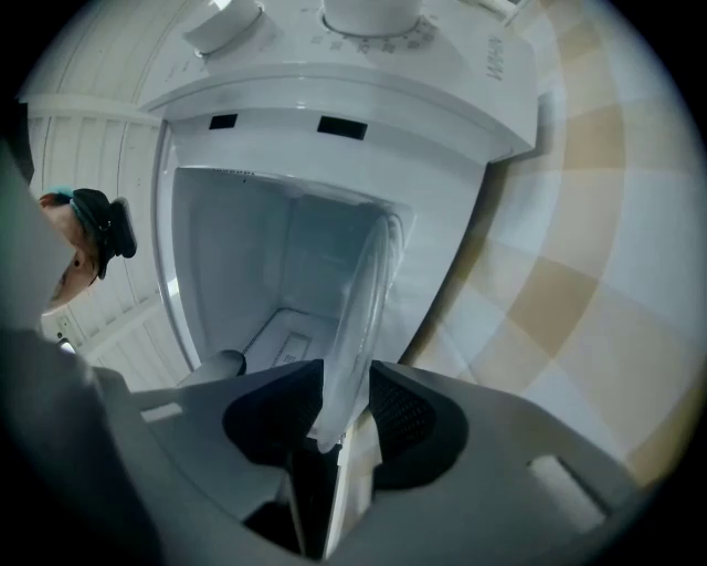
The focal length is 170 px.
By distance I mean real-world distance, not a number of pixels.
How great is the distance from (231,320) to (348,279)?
0.806 ft

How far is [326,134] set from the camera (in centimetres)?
6.9

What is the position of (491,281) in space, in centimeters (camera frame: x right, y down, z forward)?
(7.8, 0.1, 7.6)

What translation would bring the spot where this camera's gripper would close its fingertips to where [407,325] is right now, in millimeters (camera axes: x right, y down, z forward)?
(46, -22, 2)

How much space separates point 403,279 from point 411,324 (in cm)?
3.4

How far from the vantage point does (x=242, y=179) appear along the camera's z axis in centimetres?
15.6

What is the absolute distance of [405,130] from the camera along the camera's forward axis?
0.066 meters

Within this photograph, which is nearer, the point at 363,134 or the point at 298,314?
the point at 363,134

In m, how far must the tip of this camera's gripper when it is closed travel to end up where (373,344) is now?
0.029

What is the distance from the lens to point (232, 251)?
0.634 feet

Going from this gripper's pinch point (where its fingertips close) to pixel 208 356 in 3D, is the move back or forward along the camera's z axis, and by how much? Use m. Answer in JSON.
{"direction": "forward", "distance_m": 0.059}

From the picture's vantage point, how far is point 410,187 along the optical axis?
0.077 metres

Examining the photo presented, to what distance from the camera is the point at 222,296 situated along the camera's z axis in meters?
0.190

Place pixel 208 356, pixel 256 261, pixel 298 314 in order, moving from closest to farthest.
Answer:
1. pixel 208 356
2. pixel 256 261
3. pixel 298 314

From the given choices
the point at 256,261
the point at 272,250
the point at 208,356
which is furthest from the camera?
the point at 272,250

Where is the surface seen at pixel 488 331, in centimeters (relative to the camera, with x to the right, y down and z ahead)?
(7.1, 2.7, 6.9)

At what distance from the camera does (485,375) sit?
62mm

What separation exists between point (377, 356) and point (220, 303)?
0.677 ft

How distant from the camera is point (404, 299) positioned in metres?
0.101

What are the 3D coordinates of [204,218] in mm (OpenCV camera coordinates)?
(-145, -61, 129)

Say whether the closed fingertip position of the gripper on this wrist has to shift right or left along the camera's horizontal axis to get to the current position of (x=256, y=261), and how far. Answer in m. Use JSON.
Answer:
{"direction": "left", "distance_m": 0.158}

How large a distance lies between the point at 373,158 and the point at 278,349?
360mm

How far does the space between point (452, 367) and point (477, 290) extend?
0.050m

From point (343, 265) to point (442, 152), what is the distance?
0.306 meters

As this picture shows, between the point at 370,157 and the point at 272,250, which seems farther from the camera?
the point at 272,250

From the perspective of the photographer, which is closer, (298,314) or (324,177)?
(324,177)

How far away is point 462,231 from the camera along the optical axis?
0.271ft
